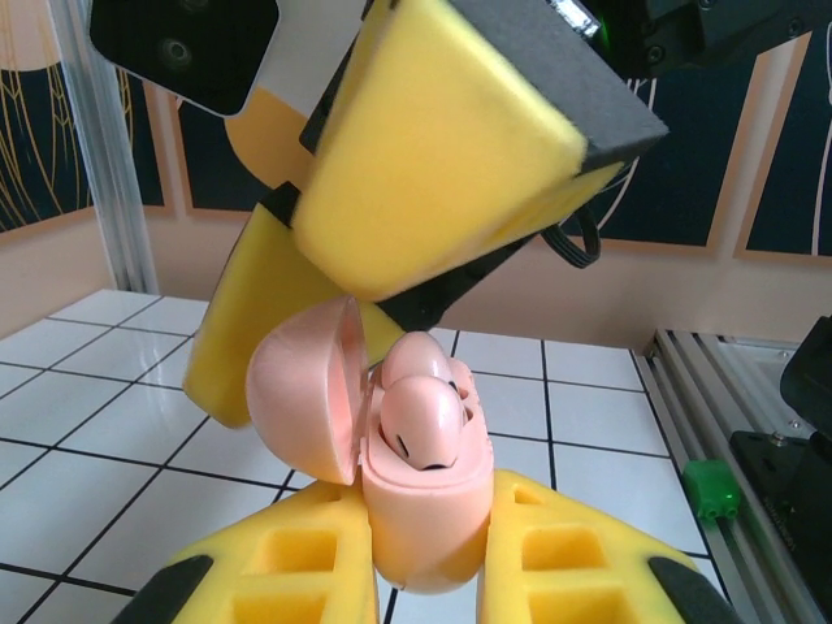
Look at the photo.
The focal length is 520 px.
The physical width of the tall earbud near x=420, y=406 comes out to 1.2 centimetres.
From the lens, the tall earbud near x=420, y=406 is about 7.5 centimetres away.
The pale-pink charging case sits 7.0 centimetres from the camera.
